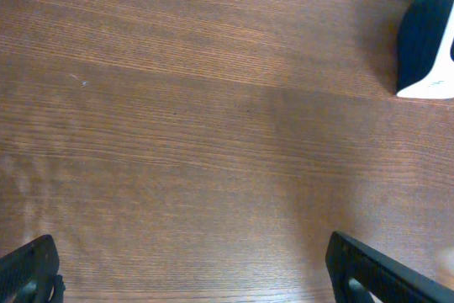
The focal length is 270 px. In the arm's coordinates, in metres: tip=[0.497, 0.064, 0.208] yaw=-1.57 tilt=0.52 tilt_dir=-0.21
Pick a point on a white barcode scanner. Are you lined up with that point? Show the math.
White barcode scanner: pixel (430, 39)
Spot straight below the gripper: (170, 191)
Gap right in the picture ≈ 0.279 m
Gap up in the picture ≈ 0.171 m
Picture right, in the arm's axes = (cos(yaw), sin(yaw)) = (cos(-1.57), sin(-1.57)) = (0.001, -1.000)
Picture up, in the arm's axes = (-sin(yaw), cos(yaw)) = (1.000, 0.001)
Move = gap right × picture right + gap up × picture up = 0.279 × (0.001, -1.000) + 0.171 × (1.000, 0.001) = (0.171, -0.279) m
Goal = tip + move = (0.497, 0.064) + (0.171, -0.279) = (0.668, -0.215) m
Distance to move = √(0.171² + (-0.279)²) = 0.327 m
Lined up (within 0.02 m)? 0.327 ≥ 0.02, so no
